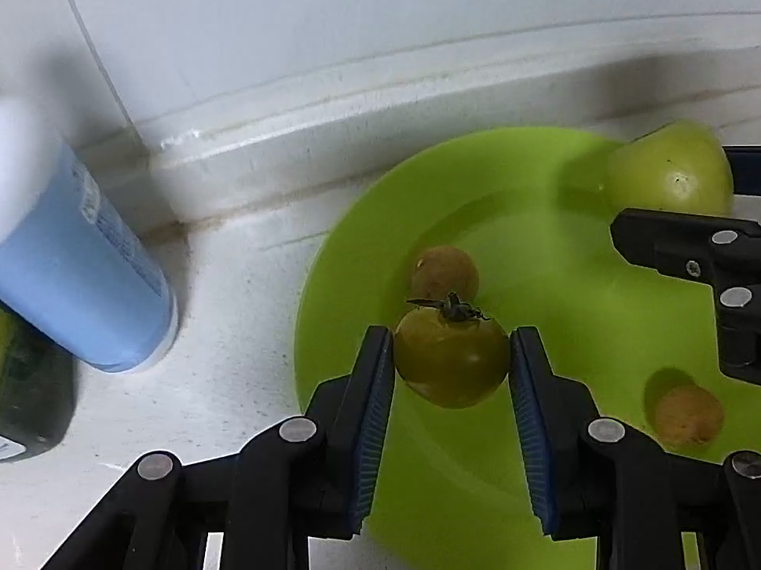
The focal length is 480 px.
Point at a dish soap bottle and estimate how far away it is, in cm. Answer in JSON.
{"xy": [118, 313], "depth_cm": 14.9}
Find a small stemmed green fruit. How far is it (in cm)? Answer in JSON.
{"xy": [449, 352], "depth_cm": 10.6}
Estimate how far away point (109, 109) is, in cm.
17.4
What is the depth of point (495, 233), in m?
0.22
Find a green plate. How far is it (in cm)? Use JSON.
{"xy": [515, 196], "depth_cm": 23.2}
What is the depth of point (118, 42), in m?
0.15
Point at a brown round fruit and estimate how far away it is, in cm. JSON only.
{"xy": [445, 271], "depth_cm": 18.6}
